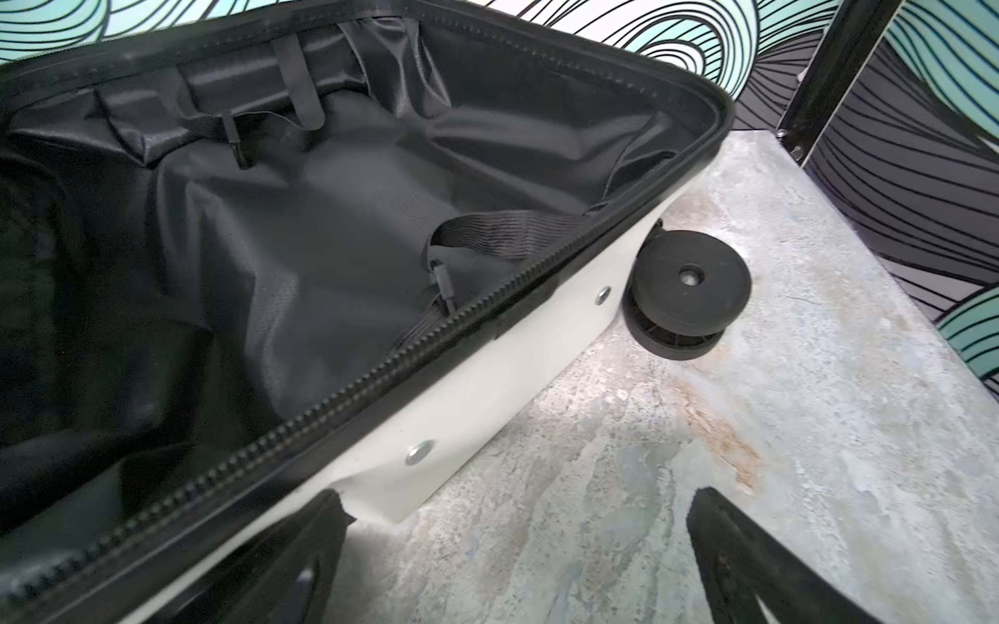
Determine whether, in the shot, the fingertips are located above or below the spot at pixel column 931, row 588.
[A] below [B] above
B
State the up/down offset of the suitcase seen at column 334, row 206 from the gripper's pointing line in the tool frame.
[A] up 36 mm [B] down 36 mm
A
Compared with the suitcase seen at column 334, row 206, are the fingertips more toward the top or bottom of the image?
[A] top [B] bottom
B
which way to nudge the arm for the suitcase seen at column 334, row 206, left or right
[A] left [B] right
A
